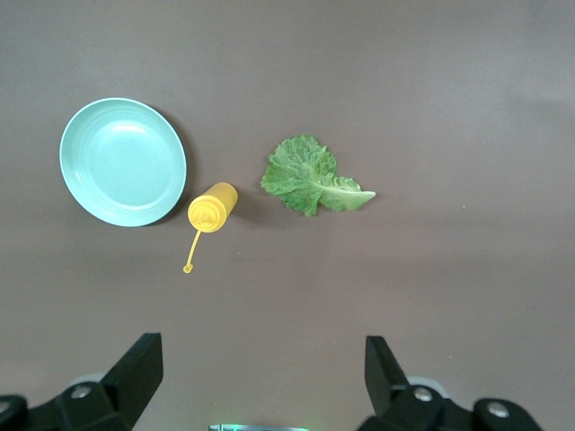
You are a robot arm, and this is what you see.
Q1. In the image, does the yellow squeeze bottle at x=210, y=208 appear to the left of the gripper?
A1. Yes.

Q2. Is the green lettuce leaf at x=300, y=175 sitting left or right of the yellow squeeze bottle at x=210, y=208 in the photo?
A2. Right.

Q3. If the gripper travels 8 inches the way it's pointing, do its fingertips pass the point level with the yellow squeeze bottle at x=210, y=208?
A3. No.

